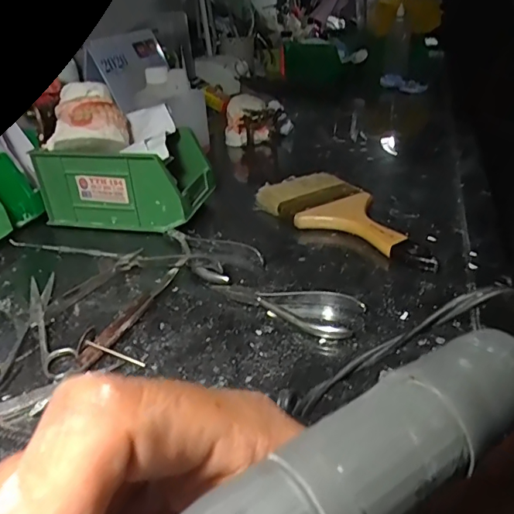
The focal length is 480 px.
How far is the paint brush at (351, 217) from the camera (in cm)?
50.1
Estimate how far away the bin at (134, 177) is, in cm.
54.6
